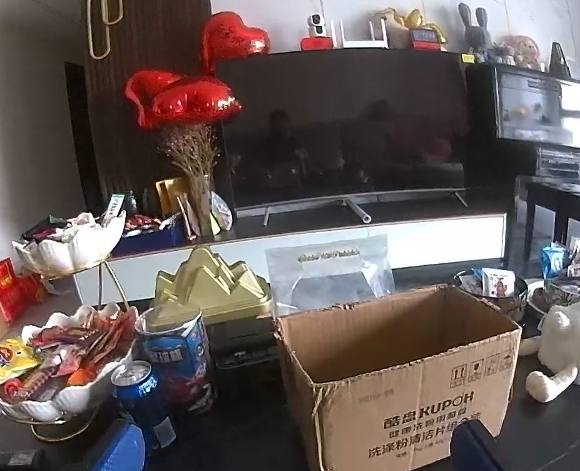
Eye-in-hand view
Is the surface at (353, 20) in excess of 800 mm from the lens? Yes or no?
Yes.
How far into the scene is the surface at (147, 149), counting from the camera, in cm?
177.1
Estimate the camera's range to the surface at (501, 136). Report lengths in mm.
1604
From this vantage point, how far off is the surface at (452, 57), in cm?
162.9
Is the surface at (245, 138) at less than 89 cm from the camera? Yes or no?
No.
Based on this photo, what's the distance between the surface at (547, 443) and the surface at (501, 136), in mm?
1619
